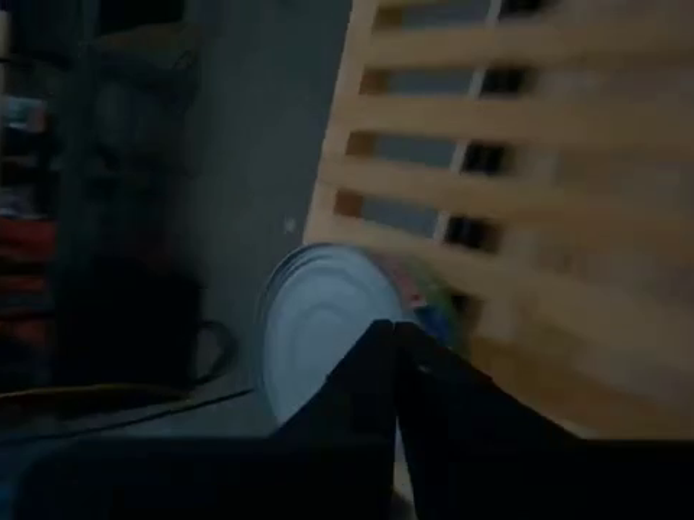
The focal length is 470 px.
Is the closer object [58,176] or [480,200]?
[480,200]

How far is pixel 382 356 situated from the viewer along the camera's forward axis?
85 mm

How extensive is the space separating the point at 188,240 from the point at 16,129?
101.2 cm

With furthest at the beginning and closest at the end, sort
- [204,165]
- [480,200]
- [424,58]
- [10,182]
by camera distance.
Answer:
1. [10,182]
2. [204,165]
3. [424,58]
4. [480,200]

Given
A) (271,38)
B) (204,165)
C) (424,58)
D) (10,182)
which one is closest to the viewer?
(424,58)

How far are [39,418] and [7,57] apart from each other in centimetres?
170.7

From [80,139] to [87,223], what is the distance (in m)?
0.416

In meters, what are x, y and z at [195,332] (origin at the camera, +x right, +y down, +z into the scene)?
(-0.649, 0.315, 2.028)

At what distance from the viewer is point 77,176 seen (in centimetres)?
236.2

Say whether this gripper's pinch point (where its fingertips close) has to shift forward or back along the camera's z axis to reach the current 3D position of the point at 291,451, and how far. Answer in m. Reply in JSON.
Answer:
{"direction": "back", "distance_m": 0.074}

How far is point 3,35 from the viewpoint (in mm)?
1901

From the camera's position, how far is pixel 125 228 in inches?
97.25

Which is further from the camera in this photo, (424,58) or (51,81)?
(51,81)

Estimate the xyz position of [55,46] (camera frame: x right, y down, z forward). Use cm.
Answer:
(-136.7, -100.2, 222.3)

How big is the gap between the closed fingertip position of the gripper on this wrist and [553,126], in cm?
8.8

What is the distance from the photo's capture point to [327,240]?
0.690ft

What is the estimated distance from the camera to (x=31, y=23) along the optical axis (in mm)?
2161

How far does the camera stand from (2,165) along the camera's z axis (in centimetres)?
221.0

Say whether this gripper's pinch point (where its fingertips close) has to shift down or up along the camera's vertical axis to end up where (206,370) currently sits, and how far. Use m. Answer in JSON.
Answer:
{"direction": "down", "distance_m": 0.433}

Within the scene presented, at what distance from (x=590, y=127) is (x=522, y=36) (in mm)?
41

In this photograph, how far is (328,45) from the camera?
1482 millimetres

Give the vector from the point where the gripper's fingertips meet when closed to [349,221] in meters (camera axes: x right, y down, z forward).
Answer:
(-0.012, -0.037, 0.097)

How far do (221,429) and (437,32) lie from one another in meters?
1.777

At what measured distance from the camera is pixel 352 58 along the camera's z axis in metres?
0.204

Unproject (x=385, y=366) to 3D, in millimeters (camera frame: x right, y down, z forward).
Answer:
(7, 18, 80)

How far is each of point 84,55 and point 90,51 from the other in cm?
3.5

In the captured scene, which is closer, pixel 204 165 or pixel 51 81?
pixel 204 165
